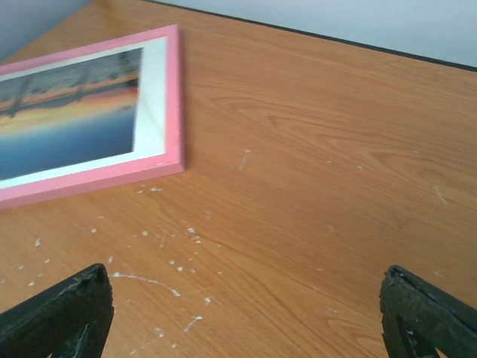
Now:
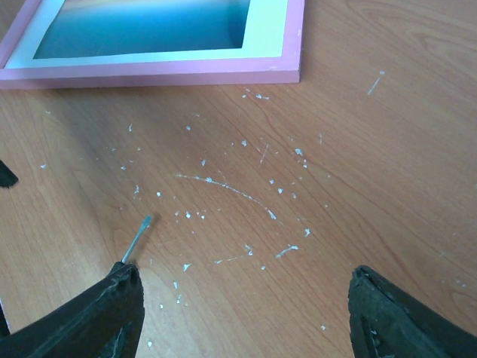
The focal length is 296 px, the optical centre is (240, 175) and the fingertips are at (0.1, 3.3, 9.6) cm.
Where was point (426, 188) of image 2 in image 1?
[293, 236]
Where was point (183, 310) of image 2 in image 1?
out of view
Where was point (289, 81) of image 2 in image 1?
[176, 171]
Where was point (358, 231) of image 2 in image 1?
[248, 287]
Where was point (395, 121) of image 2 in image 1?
[263, 187]
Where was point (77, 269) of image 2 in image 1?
out of view
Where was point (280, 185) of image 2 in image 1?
[180, 264]
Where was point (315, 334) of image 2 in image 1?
out of view
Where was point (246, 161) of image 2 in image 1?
[148, 249]
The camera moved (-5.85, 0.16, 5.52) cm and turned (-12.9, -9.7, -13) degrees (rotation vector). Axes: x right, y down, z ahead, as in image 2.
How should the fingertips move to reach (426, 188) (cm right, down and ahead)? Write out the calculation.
Match in image 1: (293, 236)
Lens distortion: small
Without the rotation = (293, 236) rotated by (12.9, 9.7, 13) degrees = (336, 186)
Parallax in x = 336 - 426 = -90 px
Pixels from centre = 336 - 240 = 96 px
Depth = (focal length * move right - pixels from centre * move ahead) / parallax = (296 * (-5.85) - 96 * 5.52) / (-90) = (-1731.6 - 529.92) / (-90) = -2261.52 / (-90) = 25.1 cm
Right of the camera = (x - centre x) * depth / focal length = (426 - 240) * 25.1 / 296 = 15.8 cm
Down from the camera = (y - centre y) * depth / focal length = (188 - 175) * 25.1 / 296 = 1.1 cm
Offset = (right, down, depth) - fingertips = (15.8, 1.1, 25.1) - (0.1, 3.3, 9.6) = (15.7, -2.2, 15.5) cm
Between the fingers? no
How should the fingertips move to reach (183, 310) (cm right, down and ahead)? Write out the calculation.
Match in image 1: out of view, so can't triangulate
Depth by eye: about 25.1 cm
Right of the camera = (x - centre x) * depth / focal length = (183 - 240) * 25.1 / 296 = -4.8 cm
Down from the camera = (y - centre y) * depth / focal length = (310 - 175) * 25.1 / 296 = 11.4 cm
Offset = (right, down, depth) - fingertips = (-4.8, 11.4, 25.1) - (0.1, 3.3, 9.6) = (-4.9, 8.1, 15.5) cm
Between the fingers? no
